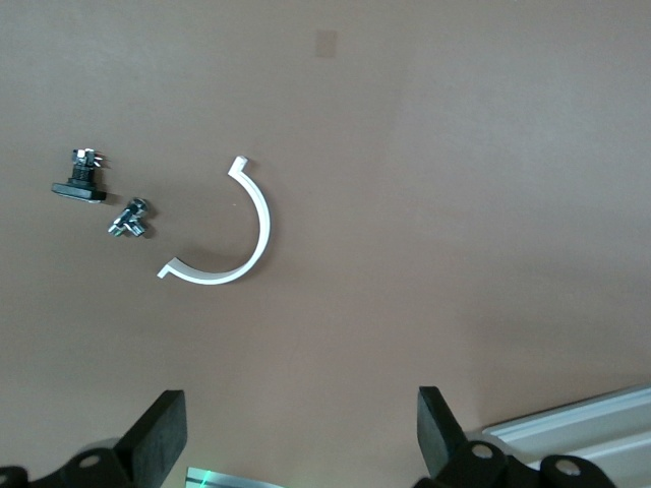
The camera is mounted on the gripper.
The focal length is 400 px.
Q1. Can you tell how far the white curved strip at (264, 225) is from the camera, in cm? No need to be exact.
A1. Roughly 51 centimetres from the viewpoint.

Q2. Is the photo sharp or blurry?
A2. Fairly sharp

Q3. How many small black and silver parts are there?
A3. Two parts

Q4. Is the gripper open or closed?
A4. Open

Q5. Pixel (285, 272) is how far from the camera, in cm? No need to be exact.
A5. 53 centimetres from the camera.

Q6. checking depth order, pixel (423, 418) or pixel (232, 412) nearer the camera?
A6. Going with pixel (423, 418).

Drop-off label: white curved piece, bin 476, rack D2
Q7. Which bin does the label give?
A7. The label gives bin 476.

